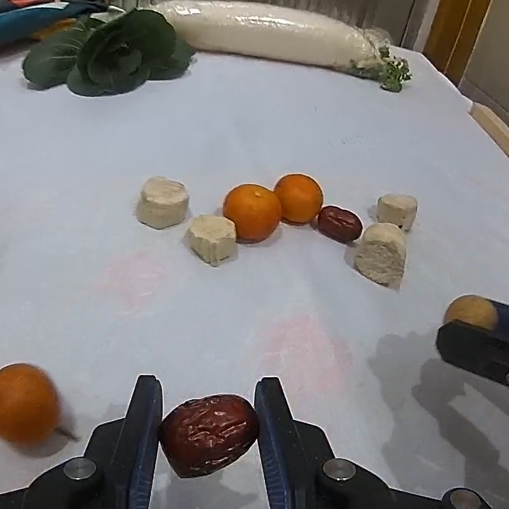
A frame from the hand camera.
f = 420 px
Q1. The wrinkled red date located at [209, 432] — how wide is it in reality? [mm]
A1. Around 27 mm, I'd say.

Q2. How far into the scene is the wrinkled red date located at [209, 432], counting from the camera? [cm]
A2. Around 10.5 cm.

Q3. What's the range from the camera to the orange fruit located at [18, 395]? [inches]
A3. 5.5 in from the camera.

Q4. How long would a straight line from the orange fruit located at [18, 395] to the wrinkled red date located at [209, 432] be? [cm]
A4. approx 7.7 cm

